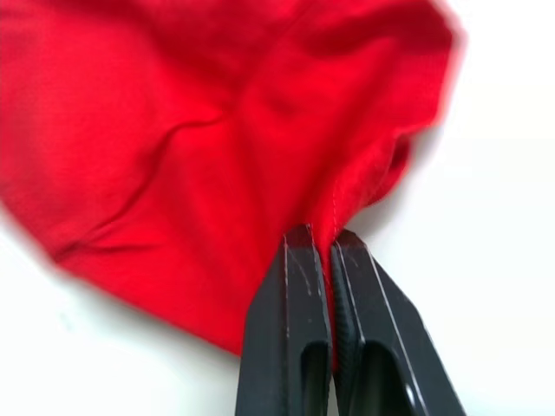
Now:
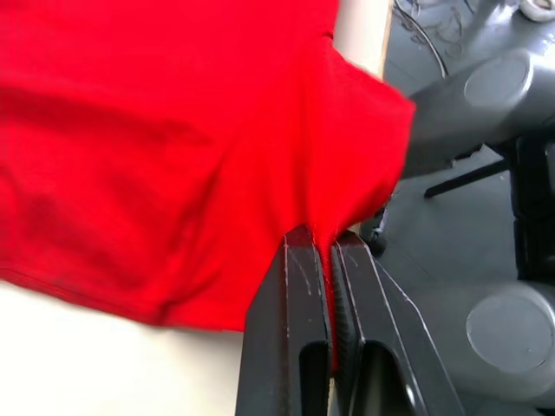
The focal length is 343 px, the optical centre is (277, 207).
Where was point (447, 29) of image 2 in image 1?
out of view
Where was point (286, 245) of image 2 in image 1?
on the gripper
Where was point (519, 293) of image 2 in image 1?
out of view
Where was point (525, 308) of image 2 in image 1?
out of view
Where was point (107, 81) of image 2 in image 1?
out of view
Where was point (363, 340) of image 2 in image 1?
on the gripper
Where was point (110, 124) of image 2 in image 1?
out of view
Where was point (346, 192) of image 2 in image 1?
moved
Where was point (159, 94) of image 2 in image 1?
out of view
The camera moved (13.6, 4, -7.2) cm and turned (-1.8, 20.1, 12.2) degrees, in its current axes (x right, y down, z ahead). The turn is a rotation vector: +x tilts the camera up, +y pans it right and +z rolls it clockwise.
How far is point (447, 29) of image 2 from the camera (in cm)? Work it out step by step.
In image 1: out of view, so can't triangulate
Depth by eye: about 114.6 cm
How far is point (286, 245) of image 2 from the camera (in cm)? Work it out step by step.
In image 1: it moves with the camera, so can't triangulate
Depth by eye: about 7.7 cm
